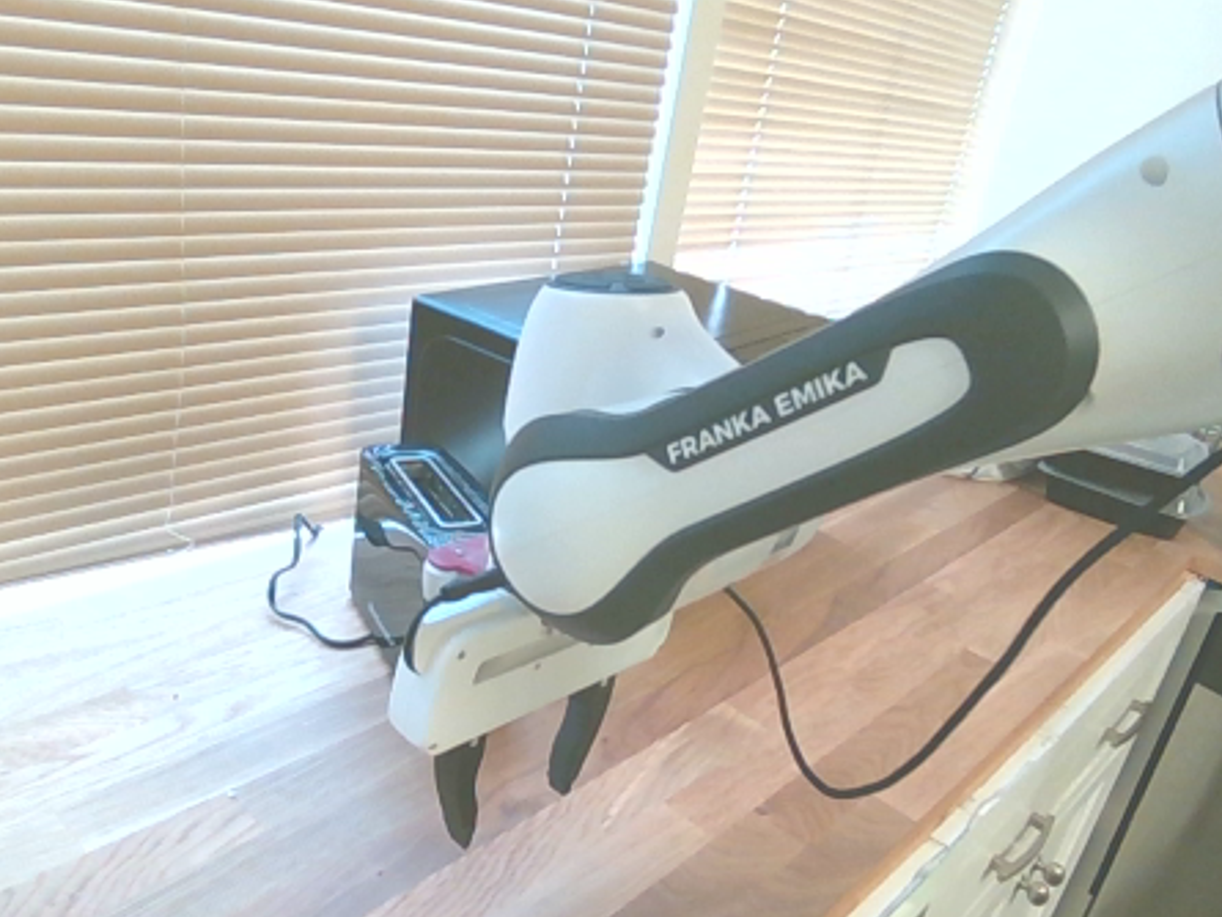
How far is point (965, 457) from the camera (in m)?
0.368
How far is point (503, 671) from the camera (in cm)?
60.4
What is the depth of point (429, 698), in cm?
57.2
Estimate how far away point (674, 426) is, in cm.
41.4
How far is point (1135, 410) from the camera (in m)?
0.358
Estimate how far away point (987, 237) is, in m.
0.371
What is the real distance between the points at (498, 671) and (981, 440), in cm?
31.9
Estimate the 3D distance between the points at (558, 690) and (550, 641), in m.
0.039
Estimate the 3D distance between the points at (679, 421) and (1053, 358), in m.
0.131
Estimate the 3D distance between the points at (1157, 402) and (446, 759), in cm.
43.0
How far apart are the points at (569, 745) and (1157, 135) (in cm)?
49.0
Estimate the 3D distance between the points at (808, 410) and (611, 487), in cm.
8.6
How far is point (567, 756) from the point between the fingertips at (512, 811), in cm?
4.9
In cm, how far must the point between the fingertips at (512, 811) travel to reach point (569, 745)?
5.5
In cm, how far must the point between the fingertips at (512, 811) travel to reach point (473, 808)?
5.6
